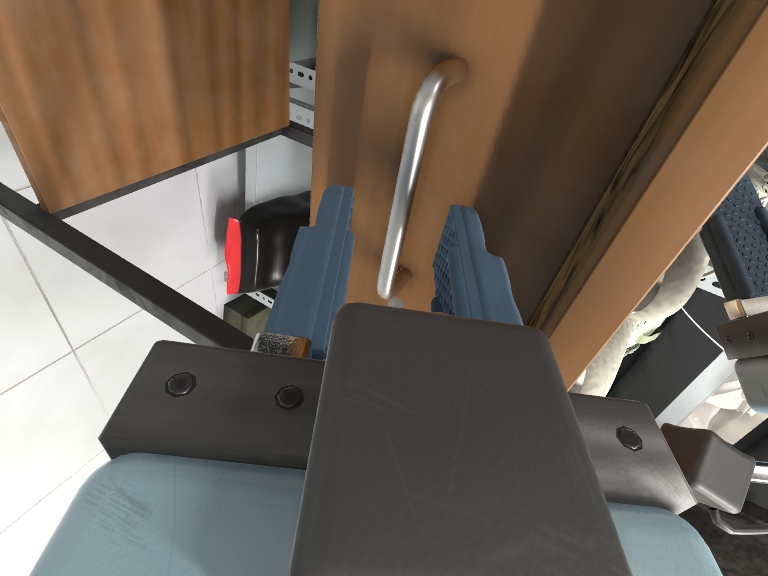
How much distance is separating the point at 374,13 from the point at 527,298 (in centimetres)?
13.3

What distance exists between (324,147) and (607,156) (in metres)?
0.124

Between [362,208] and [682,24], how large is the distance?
0.137 m

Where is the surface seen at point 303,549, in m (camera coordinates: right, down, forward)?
(-0.007, 0.022, 0.034)

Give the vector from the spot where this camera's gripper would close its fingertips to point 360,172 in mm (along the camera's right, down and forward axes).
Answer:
(-16, -32, 39)

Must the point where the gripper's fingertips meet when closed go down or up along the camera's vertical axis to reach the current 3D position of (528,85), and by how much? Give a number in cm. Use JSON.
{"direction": "up", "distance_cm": 4.7}

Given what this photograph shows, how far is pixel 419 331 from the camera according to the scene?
0.054m

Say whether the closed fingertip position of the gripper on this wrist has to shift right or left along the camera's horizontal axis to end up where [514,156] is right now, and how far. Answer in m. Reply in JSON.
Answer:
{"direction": "right", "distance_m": 0.045}

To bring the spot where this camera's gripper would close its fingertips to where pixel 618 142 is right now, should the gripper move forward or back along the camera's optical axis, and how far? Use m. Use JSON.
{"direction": "back", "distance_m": 0.020}

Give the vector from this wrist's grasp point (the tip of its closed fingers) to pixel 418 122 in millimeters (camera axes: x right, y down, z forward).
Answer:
(7, -32, -20)

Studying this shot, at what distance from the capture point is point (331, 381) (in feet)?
0.154

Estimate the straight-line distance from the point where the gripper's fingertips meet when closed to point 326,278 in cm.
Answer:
5.7

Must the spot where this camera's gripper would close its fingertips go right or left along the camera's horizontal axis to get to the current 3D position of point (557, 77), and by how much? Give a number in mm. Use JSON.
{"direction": "right", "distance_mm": 53}

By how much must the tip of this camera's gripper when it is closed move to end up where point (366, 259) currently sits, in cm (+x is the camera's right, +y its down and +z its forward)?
(-1.4, 0.8, 6.8)

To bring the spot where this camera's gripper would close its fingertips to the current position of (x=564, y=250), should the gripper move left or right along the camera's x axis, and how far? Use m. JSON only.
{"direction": "right", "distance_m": 0.069}

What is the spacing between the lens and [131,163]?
20.67 inches

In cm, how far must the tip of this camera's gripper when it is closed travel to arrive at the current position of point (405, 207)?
0.9

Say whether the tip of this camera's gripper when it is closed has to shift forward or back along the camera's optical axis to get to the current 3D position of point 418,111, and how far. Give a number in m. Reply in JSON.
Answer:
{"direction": "back", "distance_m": 0.022}

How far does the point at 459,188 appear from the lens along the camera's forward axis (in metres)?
0.174

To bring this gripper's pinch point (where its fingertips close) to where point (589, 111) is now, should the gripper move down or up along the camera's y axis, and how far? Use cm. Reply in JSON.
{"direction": "up", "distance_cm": 3.6}
